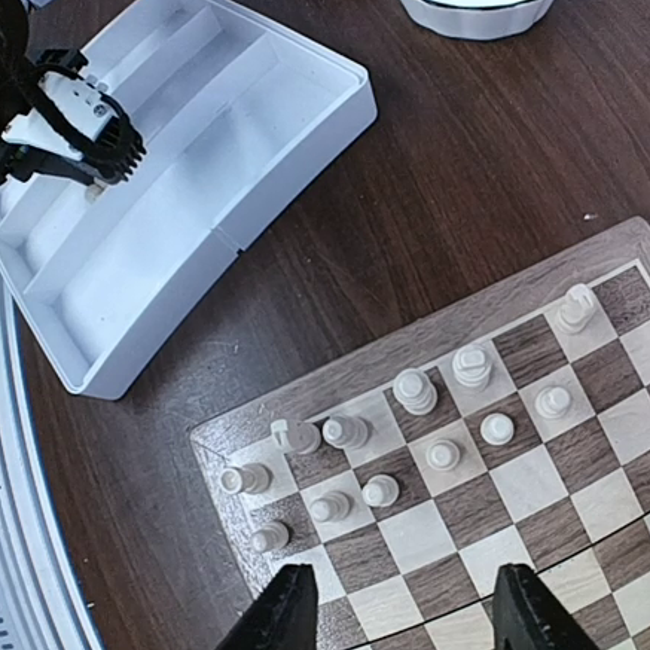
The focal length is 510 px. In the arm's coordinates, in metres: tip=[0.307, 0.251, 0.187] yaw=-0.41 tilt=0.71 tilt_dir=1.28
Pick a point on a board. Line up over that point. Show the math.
Board: pixel (622, 497)
Spot straight below the gripper: (437, 520)
Offset right in the picture ≈ 0.094 m
Offset up in the picture ≈ 0.005 m
Picture right, in the arm's axes = (cos(yaw), sin(yaw)) = (cos(-0.41), sin(-0.41)) = (0.917, -0.399)
Picture up, in the arm's axes = (-sin(yaw), cos(yaw)) = (0.399, 0.917)
Move = offset right × picture right + offset up × picture up = 0.094 × (0.917, -0.399) + 0.005 × (0.399, 0.917) = (0.088, -0.033) m
New position = tip + move = (0.307, 0.251) + (0.088, -0.033) = (0.395, 0.218) m
Length of the move = √(0.088² + (-0.033)²) = 0.094 m
Lined up before the move (within 0.02 m)? 0.094 ≥ 0.02, so no
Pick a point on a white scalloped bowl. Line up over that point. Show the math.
White scalloped bowl: pixel (446, 6)
Spot straight below the gripper: (437, 520)
Offset right in the picture ≈ 0.023 m
Offset up in the picture ≈ 0.313 m
Picture right, in the arm's axes = (cos(yaw), sin(yaw)) = (cos(-0.41), sin(-0.41)) = (0.917, -0.399)
Picture up, in the arm's axes = (-sin(yaw), cos(yaw)) = (0.399, 0.917)
Move = offset right × picture right + offset up × picture up = 0.023 × (0.917, -0.399) + 0.313 × (0.399, 0.917) = (0.146, 0.278) m
New position = tip + move = (0.307, 0.251) + (0.146, 0.278) = (0.453, 0.529) m
Length of the move = √(0.146² + 0.278²) = 0.314 m
Lined up before the move (within 0.02 m)? 0.314 ≥ 0.02, so no
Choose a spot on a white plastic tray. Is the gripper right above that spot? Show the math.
White plastic tray: pixel (243, 106)
Spot straight below the gripper: (437, 520)
Offset right in the picture ≈ -0.132 m
Offset up in the picture ≈ 0.279 m
Picture right, in the arm's axes = (cos(yaw), sin(yaw)) = (cos(-0.41), sin(-0.41)) = (0.917, -0.399)
Picture up, in the arm's axes = (-sin(yaw), cos(yaw)) = (0.399, 0.917)
Move = offset right × picture right + offset up × picture up = -0.132 × (0.917, -0.399) + 0.279 × (0.399, 0.917) = (-0.010, 0.309) m
New position = tip + move = (0.307, 0.251) + (-0.010, 0.309) = (0.297, 0.560) m
Length of the move = √((-0.010)² + 0.309²) = 0.309 m
Lined up (within 0.02 m)? 0.309 ≥ 0.02, so no
